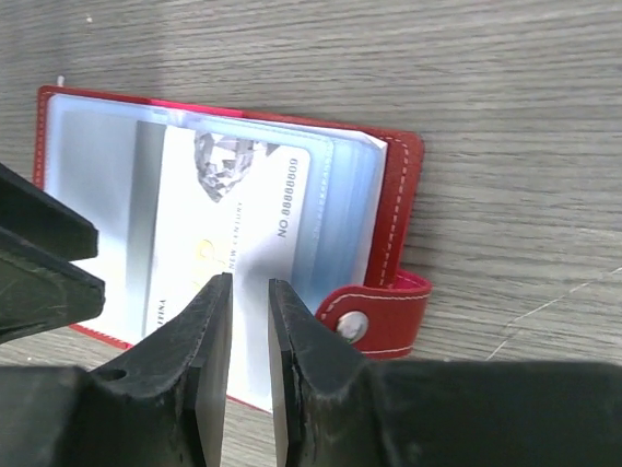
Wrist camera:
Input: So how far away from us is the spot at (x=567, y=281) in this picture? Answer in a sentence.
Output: The spot at (x=567, y=281) is at a depth of 5.6 in.
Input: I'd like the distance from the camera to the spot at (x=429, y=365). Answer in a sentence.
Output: Measured from the camera, the spot at (x=429, y=365) is 1.4 in away.
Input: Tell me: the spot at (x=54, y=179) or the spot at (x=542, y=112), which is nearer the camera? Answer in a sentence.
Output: Of the spot at (x=54, y=179) and the spot at (x=542, y=112), the camera is closer to the spot at (x=542, y=112).
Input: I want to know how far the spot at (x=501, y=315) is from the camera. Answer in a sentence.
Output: The z-distance from the camera to the spot at (x=501, y=315) is 5.8 in.
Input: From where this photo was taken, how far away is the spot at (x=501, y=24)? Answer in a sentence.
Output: Measured from the camera, the spot at (x=501, y=24) is 5.4 in away.
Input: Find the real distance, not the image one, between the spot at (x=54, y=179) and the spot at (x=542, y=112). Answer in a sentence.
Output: The Euclidean distance from the spot at (x=54, y=179) to the spot at (x=542, y=112) measures 6.9 in.
